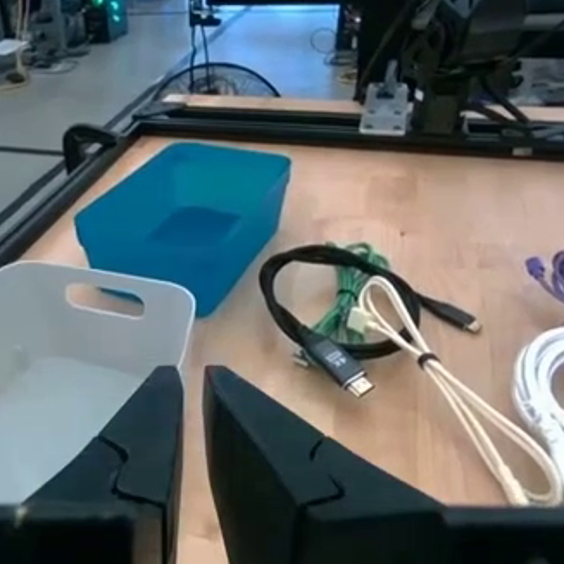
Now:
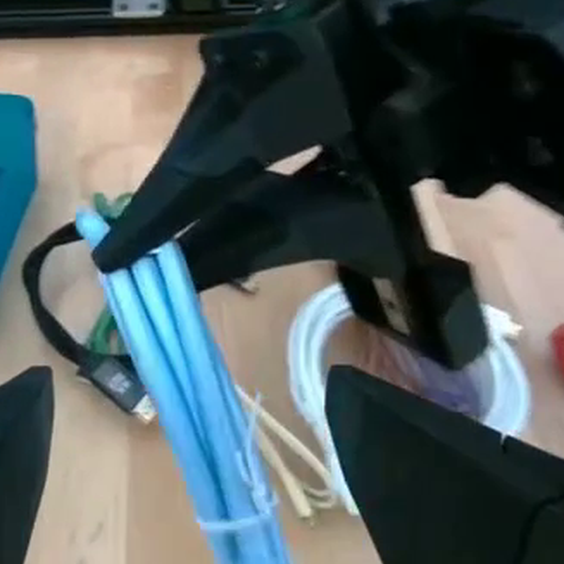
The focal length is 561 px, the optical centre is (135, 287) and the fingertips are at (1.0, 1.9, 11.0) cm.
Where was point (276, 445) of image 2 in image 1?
[488, 431]
